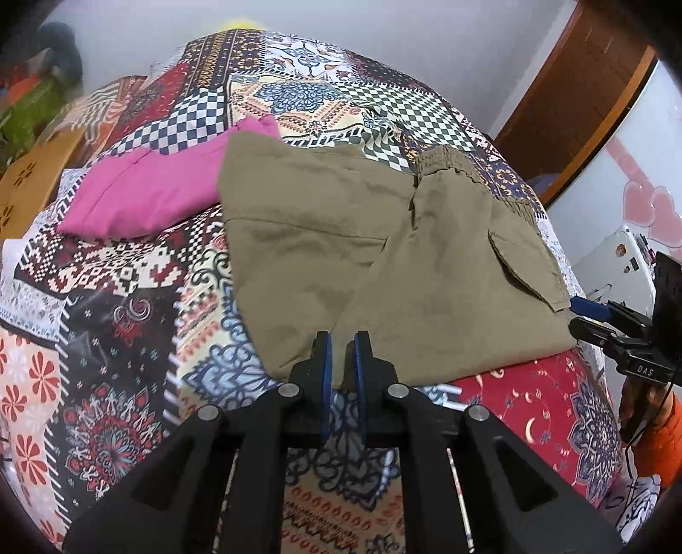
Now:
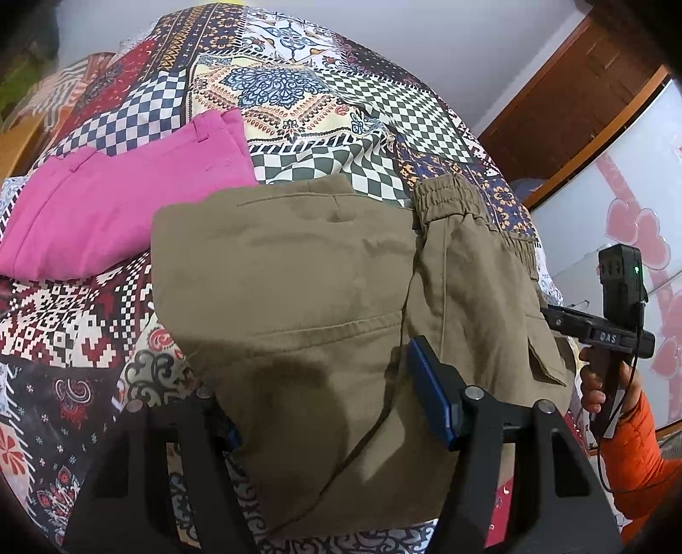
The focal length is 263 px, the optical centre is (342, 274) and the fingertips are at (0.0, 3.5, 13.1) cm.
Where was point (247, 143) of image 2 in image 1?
[282, 139]
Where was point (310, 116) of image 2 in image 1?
[330, 117]
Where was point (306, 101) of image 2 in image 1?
[326, 106]
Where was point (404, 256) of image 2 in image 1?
[400, 199]
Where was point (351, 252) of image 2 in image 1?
[355, 185]
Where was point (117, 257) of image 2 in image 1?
[181, 216]
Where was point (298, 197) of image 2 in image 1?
[321, 153]
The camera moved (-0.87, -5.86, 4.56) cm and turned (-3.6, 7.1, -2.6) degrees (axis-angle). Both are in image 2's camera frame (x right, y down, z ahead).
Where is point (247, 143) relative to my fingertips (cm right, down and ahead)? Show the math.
In image 1: (282, 139)
Lens distortion: too large to triangulate
Estimated depth ~ 20.7 cm
Right of the camera ~ -8.6 cm
Down from the camera ~ -12.0 cm
From the fingertips = (right, down, depth) - fingertips = (-8.6, -12.0, 20.7) - (0.0, 3.5, 13.1) = (-8.6, -15.5, 7.6) cm
Would closing now pinch that exact spot? no
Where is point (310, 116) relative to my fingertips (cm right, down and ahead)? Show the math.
In image 1: (330, 117)
Lens distortion: too large to triangulate
Estimated depth ~ 22.5 cm
Right of the camera ~ -3.2 cm
Down from the camera ~ -15.6 cm
From the fingertips = (right, down, depth) - fingertips = (-3.2, -15.6, 22.5) - (0.0, 3.5, 13.1) = (-3.2, -19.1, 9.4) cm
Would closing now pinch that exact spot? no
